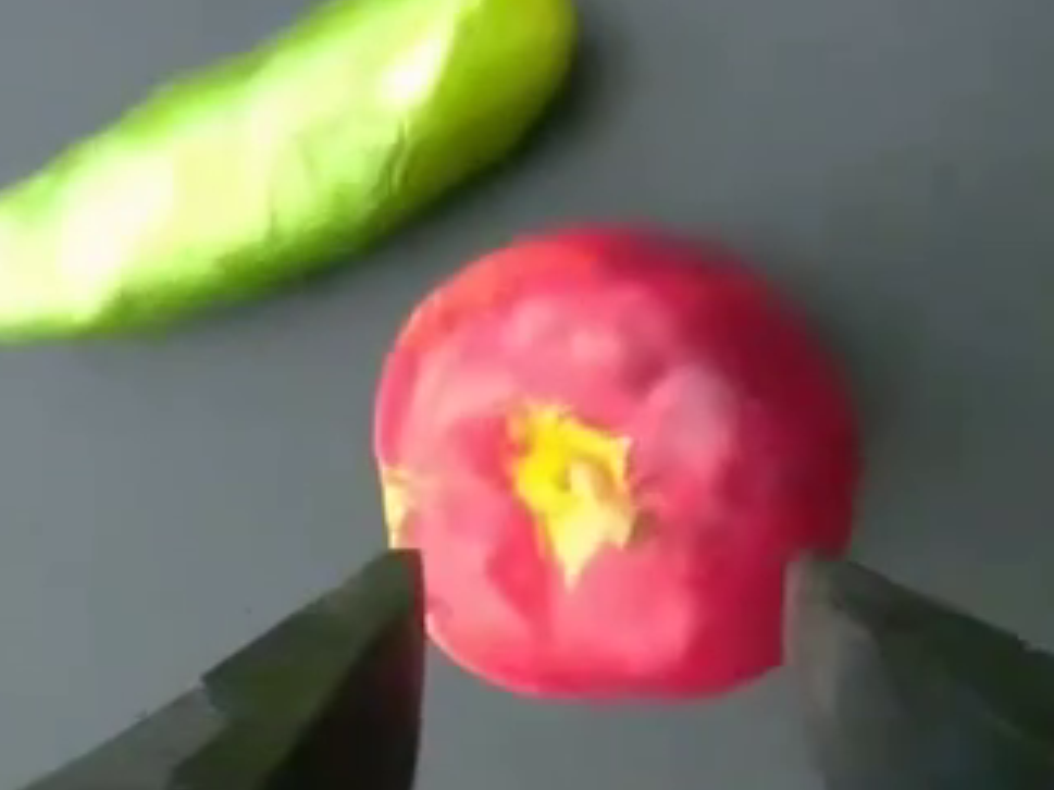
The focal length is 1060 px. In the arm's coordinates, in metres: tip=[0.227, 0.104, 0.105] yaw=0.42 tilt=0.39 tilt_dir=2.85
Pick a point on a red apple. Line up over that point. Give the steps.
Red apple: pixel (608, 468)
Going straight down, the gripper lands at: (674, 547)
Gap right in the image ≈ -0.009 m
Gap up in the image ≈ 0.011 m
Image right, in the arm's axes = (cos(yaw), sin(yaw)) = (cos(0.42), sin(0.42)) = (0.913, 0.408)
Image up, in the arm's axes = (-sin(yaw), cos(yaw)) = (-0.408, 0.913)
Move = gap right × image right + gap up × image up = -0.009 × (0.913, 0.408) + 0.011 × (-0.408, 0.913) = (-0.013, 0.006) m
Target = tip + move = (0.227, 0.104) + (-0.013, 0.006) = (0.214, 0.110) m
Distance to move = √((-0.013)² + 0.006²) = 0.014 m
Lined up to begin with (within 0.02 m)? 0.014 < 0.02, so yes
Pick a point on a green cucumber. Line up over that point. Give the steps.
Green cucumber: pixel (252, 142)
Going straight down, the gripper lands at: (674, 547)
Gap right in the image ≈ -0.085 m
Gap up in the image ≈ 0.064 m
Image right, in the arm's axes = (cos(yaw), sin(yaw)) = (cos(0.42), sin(0.42)) = (0.913, 0.408)
Image up, in the arm's axes = (-sin(yaw), cos(yaw)) = (-0.408, 0.913)
Move = gap right × image right + gap up × image up = -0.085 × (0.913, 0.408) + 0.064 × (-0.408, 0.913) = (-0.104, 0.024) m
Target = tip + move = (0.227, 0.104) + (-0.104, 0.024) = (0.123, 0.128) m
Distance to move = √((-0.104)² + 0.024²) = 0.107 m
Lined up to begin with (within 0.02 m)? 0.107 ≥ 0.02, so no
